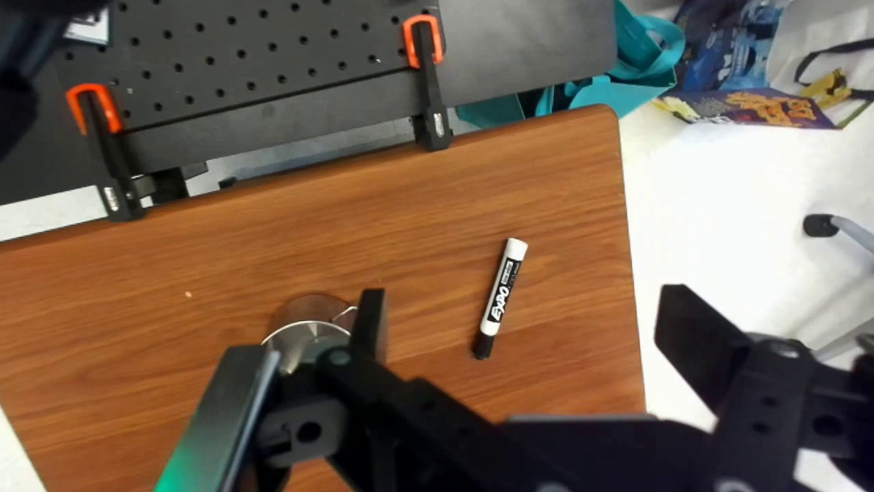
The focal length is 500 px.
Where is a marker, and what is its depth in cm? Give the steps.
Location: (501, 298)
Opposite edges: (479, 359), (518, 239)
Apparent size = sqrt((518 - 479)^2 + (359 - 239)^2) = 126 px
Physical size ≈ 12.6 cm
Depth = focal length * physical size / apparent size = 500 * 12.6 / 126 = 50.0 cm
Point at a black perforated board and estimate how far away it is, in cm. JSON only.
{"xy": [274, 61], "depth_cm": 41.4}
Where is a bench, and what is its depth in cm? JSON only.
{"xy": [438, 198], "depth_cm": 45.2}
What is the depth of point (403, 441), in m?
0.091
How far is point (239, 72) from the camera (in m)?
0.414
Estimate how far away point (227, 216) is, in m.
0.433
